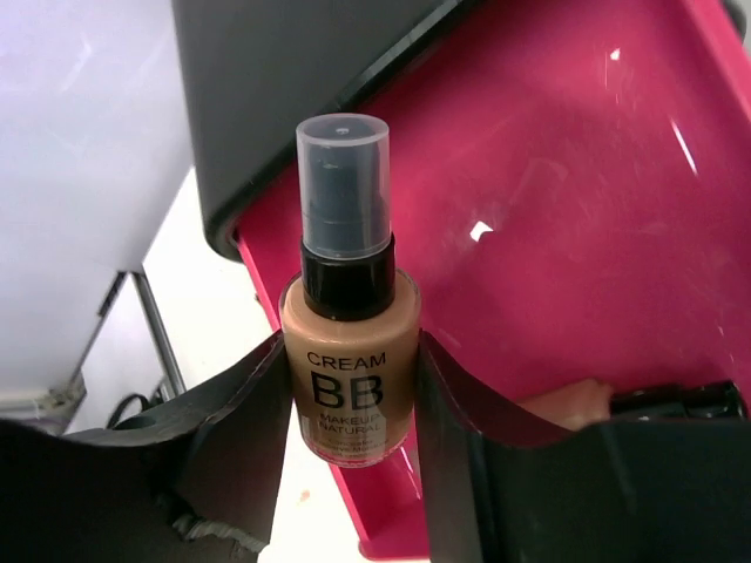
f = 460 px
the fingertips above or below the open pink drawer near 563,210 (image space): Below.
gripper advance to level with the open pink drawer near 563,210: 1.3 in.
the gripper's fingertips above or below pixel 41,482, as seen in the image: Above.
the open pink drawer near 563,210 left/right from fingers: 2.7 in to the right.
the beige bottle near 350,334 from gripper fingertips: 1.5 in.
